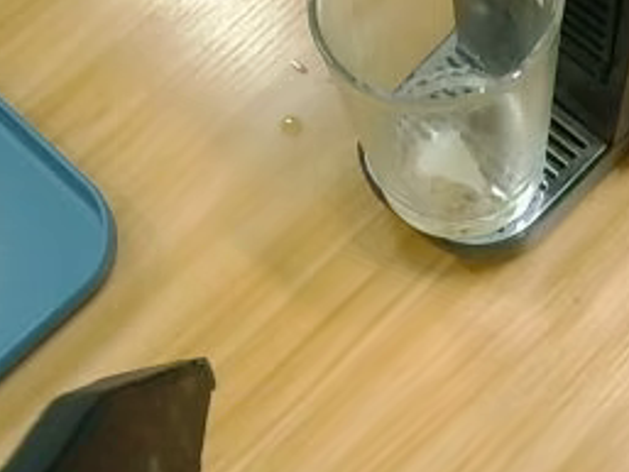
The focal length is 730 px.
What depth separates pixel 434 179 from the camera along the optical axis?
0.249m

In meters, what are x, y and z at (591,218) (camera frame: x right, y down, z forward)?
(0.114, -0.010, 0.299)

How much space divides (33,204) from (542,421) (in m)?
0.239

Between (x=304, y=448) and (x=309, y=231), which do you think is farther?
(x=309, y=231)

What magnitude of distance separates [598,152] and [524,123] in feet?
0.221

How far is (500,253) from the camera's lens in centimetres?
28.4

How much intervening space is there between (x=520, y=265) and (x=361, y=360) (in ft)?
0.252

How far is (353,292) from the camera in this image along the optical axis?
30.9 cm

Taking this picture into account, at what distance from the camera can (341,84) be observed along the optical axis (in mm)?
225

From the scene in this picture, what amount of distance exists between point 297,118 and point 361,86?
0.452 ft

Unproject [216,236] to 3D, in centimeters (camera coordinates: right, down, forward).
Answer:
(-4.0, 0.1, 33.6)

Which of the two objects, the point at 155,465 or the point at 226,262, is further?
the point at 226,262

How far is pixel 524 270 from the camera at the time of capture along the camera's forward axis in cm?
29.5

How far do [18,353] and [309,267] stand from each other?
12.0 cm

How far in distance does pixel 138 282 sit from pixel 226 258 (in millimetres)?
38

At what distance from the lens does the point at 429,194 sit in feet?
0.843

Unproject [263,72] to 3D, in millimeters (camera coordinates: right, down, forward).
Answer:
(-20, -71, 369)

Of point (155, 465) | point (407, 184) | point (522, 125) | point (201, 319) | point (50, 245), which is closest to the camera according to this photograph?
point (155, 465)

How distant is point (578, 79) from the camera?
0.277 m

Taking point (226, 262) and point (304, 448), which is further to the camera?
point (226, 262)

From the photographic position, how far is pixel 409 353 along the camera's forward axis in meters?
0.291

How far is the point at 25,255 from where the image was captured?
1.148 feet

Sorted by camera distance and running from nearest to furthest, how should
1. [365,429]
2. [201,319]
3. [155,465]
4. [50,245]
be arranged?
[155,465] → [365,429] → [201,319] → [50,245]
